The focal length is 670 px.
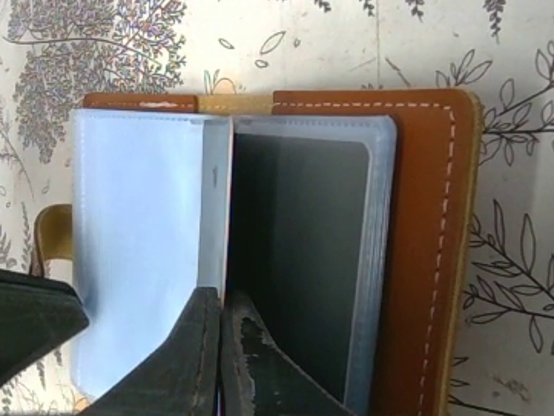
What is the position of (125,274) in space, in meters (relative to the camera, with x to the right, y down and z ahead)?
(-0.045, 0.019, 0.192)

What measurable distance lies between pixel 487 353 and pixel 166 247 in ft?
0.28

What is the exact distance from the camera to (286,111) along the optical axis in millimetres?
143

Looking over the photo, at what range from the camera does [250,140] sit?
0.15 m

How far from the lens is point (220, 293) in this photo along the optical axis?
0.15 m

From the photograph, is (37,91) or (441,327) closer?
(441,327)

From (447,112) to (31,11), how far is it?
0.706 ft

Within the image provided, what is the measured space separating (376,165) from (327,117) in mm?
16

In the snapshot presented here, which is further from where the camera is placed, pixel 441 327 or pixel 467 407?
pixel 467 407

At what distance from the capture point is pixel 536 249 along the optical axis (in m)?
0.12

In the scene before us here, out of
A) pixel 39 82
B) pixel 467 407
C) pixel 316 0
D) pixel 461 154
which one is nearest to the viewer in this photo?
pixel 461 154

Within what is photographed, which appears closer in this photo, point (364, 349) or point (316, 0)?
point (364, 349)

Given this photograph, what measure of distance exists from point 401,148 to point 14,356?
5.66 inches

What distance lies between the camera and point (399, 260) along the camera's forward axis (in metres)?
0.12

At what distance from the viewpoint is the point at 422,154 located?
11.2 cm

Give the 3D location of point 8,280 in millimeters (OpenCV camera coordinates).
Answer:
(-82, 22, 196)

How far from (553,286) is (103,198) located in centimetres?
12.9

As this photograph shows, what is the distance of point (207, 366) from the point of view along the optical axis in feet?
0.32

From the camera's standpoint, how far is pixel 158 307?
0.595 feet

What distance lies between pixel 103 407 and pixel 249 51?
0.384 ft

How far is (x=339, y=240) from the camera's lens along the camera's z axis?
4.94 inches

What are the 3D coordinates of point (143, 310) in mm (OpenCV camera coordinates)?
(-39, 30, 187)

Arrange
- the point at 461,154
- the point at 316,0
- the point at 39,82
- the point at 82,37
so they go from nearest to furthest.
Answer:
1. the point at 461,154
2. the point at 316,0
3. the point at 82,37
4. the point at 39,82
